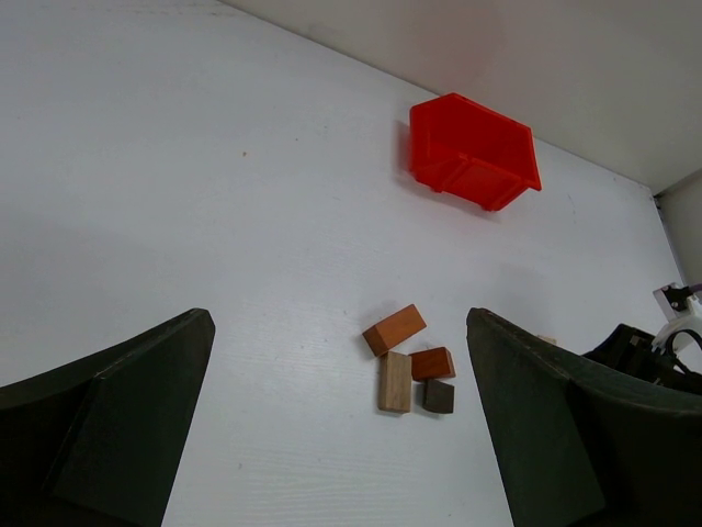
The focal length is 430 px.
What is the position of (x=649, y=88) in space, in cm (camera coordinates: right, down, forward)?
(48.0, -29.4, 68.8)

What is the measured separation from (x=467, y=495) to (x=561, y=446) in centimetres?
41.3

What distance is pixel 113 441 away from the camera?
3.59 inches

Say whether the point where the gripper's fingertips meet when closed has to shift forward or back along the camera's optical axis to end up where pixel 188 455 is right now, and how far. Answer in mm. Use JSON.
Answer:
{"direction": "forward", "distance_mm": 200}

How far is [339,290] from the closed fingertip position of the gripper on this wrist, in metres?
0.327

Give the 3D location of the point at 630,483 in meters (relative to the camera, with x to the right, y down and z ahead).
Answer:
(0.041, 0.032, 0.063)

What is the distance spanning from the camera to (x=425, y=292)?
527mm

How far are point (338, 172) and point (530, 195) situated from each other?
34.6 cm

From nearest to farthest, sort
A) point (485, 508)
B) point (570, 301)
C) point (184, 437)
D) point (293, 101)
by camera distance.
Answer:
1. point (184, 437)
2. point (485, 508)
3. point (293, 101)
4. point (570, 301)

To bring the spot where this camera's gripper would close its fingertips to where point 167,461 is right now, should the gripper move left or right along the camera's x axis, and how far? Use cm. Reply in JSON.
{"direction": "left", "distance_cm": 4.5}

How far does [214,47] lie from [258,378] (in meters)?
0.427

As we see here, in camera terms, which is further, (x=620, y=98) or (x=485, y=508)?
(x=620, y=98)

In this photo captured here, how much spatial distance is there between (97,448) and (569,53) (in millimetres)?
761

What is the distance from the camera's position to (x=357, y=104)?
2.033ft

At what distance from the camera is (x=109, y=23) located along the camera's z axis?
499 mm

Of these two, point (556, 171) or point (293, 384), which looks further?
point (556, 171)

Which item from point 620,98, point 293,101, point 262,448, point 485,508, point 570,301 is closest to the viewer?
point 262,448

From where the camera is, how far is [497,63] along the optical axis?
66.1 cm

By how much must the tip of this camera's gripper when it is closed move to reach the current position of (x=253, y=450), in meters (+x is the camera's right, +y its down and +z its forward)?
(-0.081, 0.141, 0.223)

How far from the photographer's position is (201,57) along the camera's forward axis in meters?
0.536

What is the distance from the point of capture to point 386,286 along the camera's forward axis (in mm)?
507

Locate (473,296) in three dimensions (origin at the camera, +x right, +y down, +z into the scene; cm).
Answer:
(15.5, 3.5, 55.7)

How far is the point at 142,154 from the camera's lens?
1.463ft

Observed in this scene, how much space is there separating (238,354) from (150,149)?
0.781ft

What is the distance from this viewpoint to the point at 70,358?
34.3 centimetres

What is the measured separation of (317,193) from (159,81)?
0.223 m

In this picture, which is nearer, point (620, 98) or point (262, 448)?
point (262, 448)
